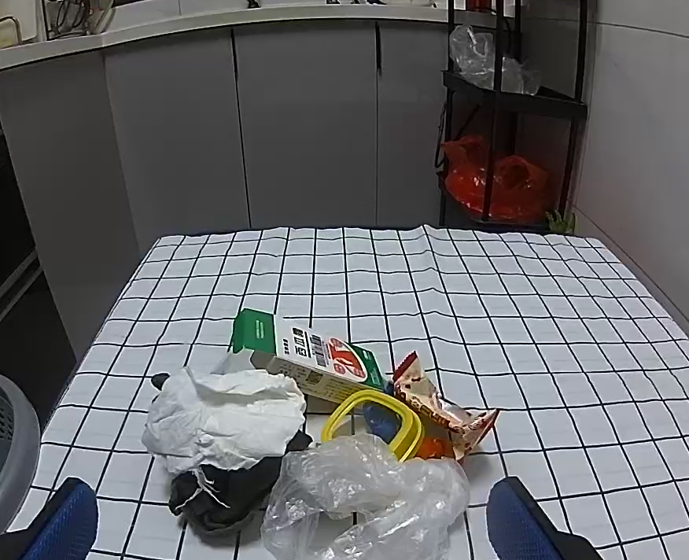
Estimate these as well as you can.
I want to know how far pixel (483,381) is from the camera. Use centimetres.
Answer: Roughly 42.0 cm.
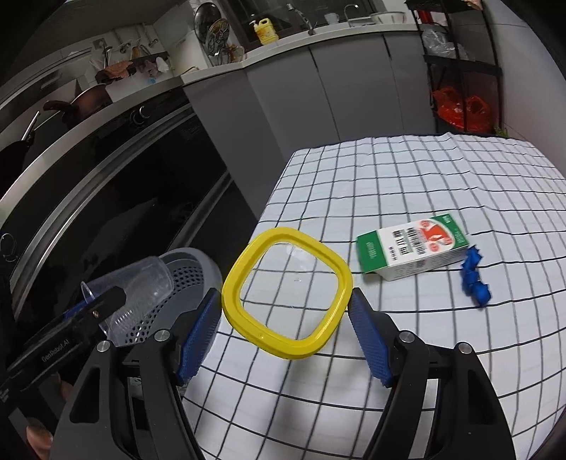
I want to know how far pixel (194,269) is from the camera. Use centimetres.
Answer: Roughly 37.3 cm.
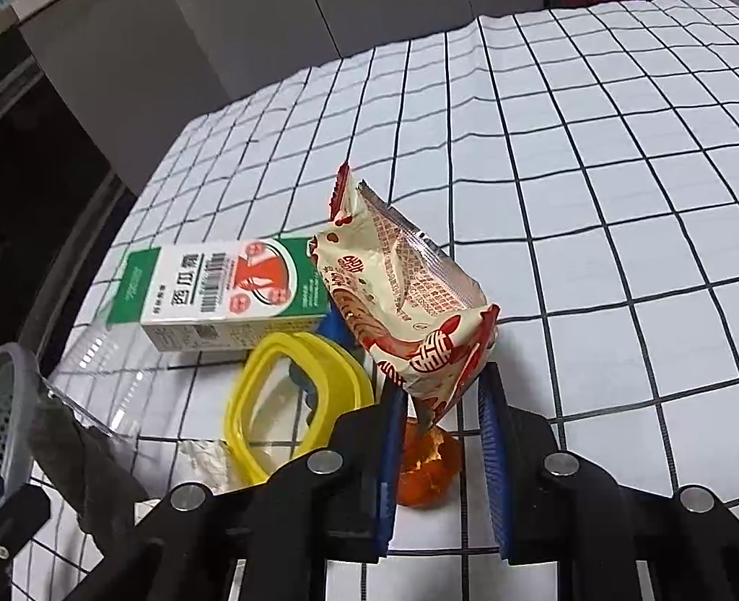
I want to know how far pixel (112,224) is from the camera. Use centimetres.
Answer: Roughly 73.9 cm.
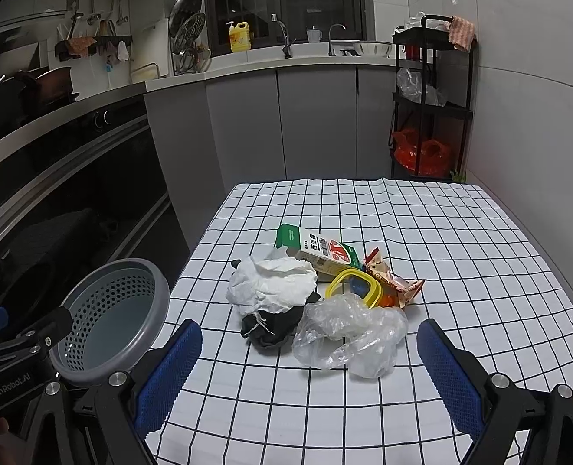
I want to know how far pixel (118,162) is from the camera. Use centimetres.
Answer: Roughly 62.4 cm.
